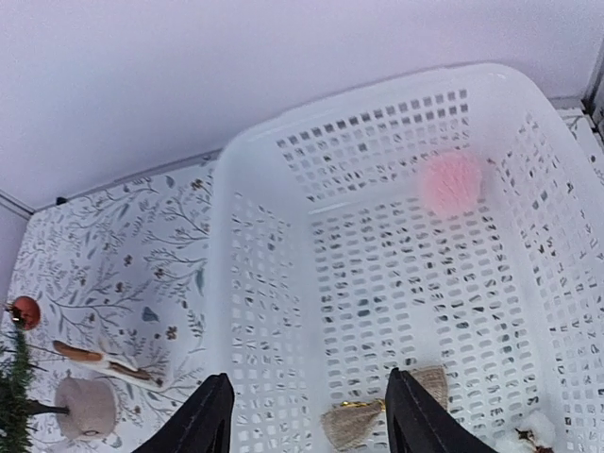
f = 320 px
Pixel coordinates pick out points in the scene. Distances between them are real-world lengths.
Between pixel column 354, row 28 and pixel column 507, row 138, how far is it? 17.2 cm
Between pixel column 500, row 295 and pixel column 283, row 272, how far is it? 18.6 cm
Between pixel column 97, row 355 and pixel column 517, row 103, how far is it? 40.8 cm
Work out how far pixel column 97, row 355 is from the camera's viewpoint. 23.6 cm
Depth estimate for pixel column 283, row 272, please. 27.4 cm
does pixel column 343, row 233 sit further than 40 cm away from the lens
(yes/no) no
